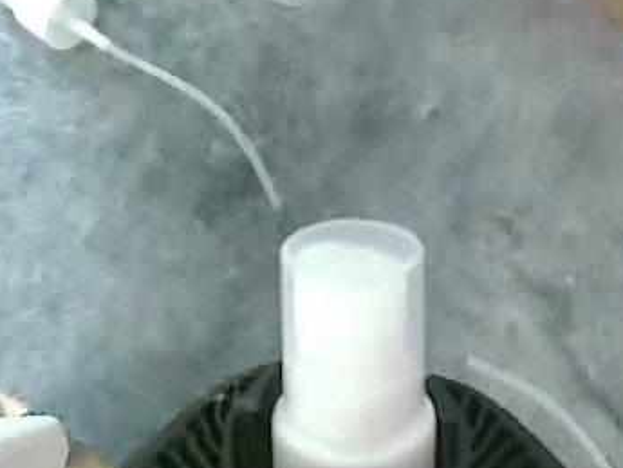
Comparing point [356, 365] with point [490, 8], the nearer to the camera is point [356, 365].
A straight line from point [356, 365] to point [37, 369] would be 23 cm long.
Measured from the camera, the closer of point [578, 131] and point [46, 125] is point [578, 131].
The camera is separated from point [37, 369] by 32 cm.
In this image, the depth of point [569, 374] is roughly 27 cm.
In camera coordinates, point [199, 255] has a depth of 30 cm.
